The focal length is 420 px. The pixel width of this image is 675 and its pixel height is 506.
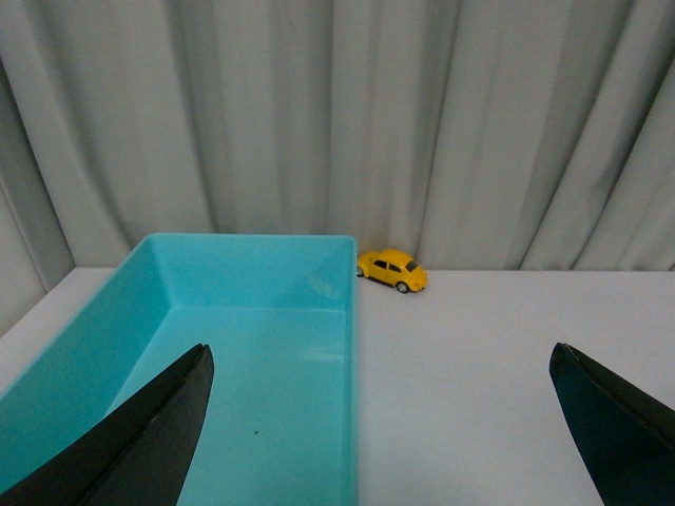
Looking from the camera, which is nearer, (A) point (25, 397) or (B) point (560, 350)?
(B) point (560, 350)

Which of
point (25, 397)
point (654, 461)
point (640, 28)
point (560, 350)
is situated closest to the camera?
point (654, 461)

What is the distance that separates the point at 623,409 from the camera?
0.08 meters

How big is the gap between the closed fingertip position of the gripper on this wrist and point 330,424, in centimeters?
31.0

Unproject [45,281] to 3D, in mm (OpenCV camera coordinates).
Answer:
(-390, 31, 558)

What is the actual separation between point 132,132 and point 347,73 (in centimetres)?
26.6

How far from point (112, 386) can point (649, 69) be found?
0.65 meters

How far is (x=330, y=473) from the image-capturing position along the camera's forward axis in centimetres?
34.3

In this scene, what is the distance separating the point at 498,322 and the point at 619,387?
0.46 meters

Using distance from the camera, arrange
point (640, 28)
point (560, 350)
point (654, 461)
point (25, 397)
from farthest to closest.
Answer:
point (640, 28), point (25, 397), point (560, 350), point (654, 461)

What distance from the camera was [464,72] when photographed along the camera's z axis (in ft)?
1.46

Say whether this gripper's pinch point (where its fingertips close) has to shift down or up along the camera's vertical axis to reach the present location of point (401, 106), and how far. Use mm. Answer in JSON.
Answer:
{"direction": "up", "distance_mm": 194}

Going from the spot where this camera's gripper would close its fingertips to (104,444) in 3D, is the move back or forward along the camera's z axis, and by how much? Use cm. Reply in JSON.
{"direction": "back", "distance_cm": 3.5}

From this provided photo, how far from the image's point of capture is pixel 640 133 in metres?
0.49

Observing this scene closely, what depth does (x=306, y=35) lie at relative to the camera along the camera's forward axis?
0.44 m

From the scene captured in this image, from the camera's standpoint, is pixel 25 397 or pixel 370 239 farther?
pixel 370 239

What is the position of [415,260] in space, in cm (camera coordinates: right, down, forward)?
(11.4, 0.3, 61.6)

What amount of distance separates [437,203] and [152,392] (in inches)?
19.71

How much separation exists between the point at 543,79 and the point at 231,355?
45.2cm

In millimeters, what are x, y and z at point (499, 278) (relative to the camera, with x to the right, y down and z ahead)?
(229, 28, 593)

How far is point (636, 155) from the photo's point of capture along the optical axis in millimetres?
501

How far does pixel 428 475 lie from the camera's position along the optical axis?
0.35m

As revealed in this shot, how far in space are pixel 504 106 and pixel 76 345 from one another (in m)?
0.49

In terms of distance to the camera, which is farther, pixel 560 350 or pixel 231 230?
pixel 231 230

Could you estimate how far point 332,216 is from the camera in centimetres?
56.2

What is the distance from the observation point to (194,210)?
0.55 m

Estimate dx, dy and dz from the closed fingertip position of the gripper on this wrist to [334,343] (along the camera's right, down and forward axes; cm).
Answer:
(-1.1, 7.3, 37.4)
